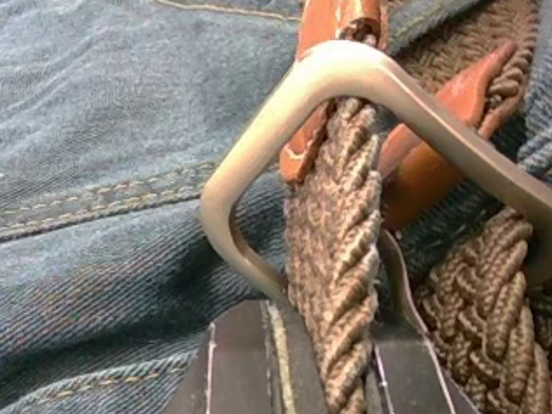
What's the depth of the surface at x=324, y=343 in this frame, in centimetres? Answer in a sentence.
Measured from the camera, the surface at x=324, y=343 is 7.0 cm away.
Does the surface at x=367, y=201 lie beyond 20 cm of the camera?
No.
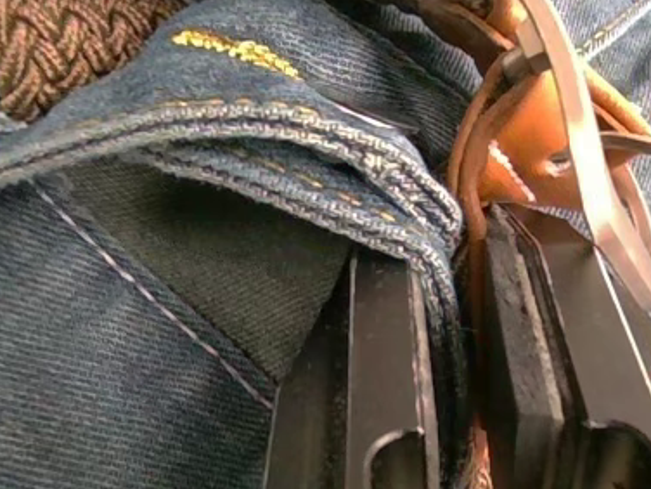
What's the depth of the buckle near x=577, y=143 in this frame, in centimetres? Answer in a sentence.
Measured from the camera, the buckle near x=577, y=143 is 7.8 cm away.
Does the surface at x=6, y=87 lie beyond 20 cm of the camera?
No.
